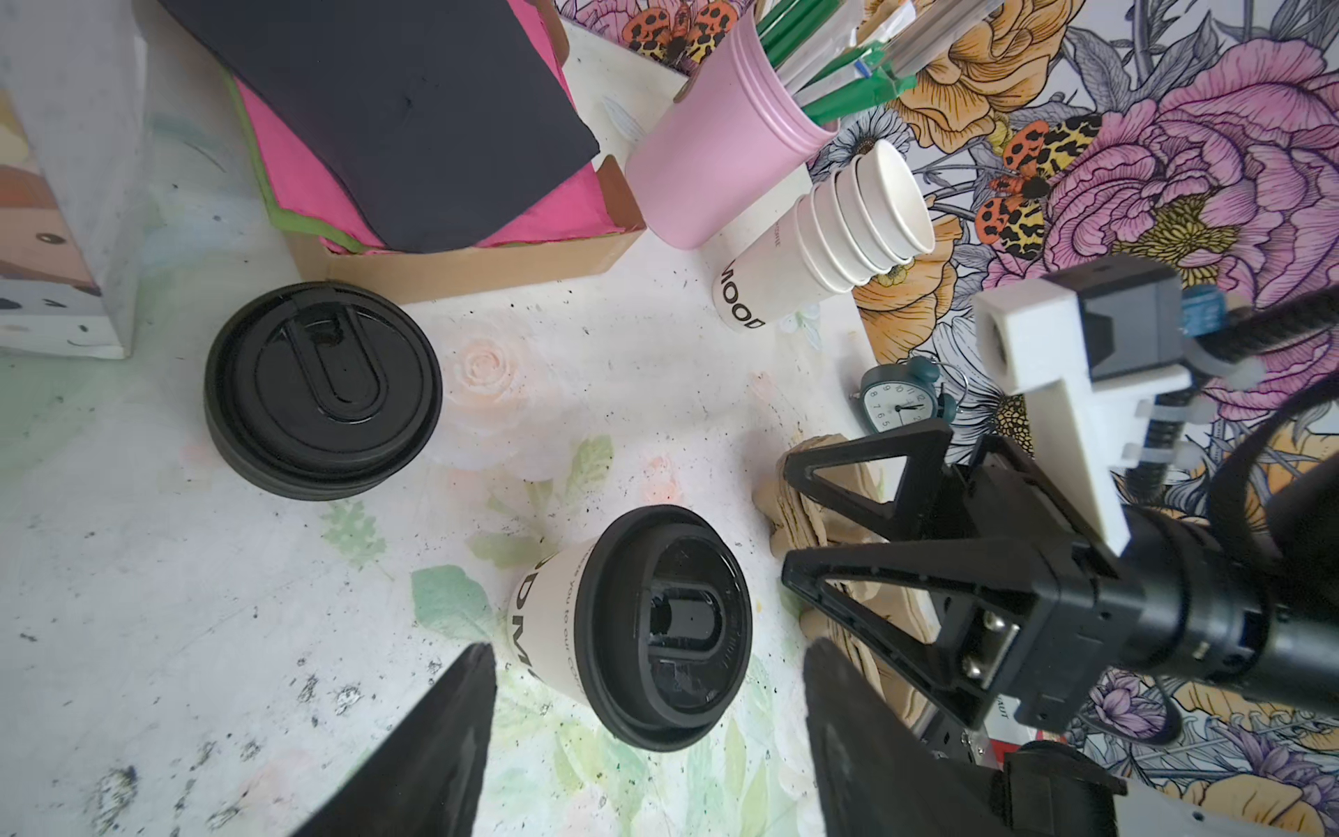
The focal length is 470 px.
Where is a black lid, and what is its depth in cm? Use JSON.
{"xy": [323, 376], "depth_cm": 19.2}
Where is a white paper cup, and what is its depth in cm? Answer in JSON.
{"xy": [895, 201], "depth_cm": 33.6}
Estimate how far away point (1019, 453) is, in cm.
21.2
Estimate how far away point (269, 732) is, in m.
0.19
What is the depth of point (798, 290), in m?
0.40
